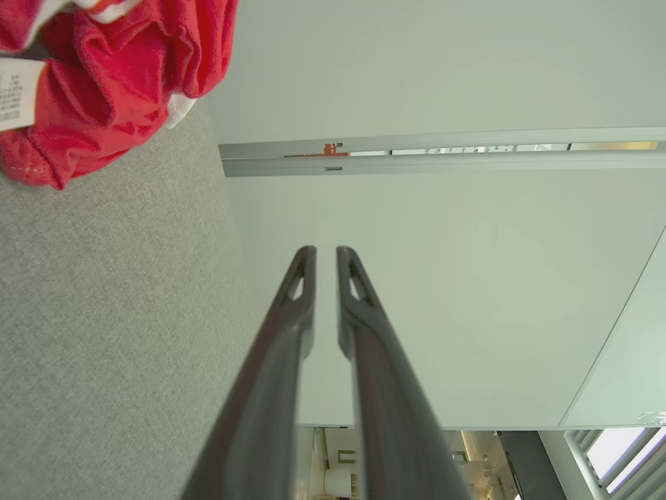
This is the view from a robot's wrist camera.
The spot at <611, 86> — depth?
60.4 cm
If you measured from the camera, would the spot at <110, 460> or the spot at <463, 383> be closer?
the spot at <110, 460>
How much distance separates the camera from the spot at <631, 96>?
61.2 cm
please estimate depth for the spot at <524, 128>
65.2 cm
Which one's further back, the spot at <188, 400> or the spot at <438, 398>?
the spot at <438, 398>
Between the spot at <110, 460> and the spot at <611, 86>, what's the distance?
86.1 cm
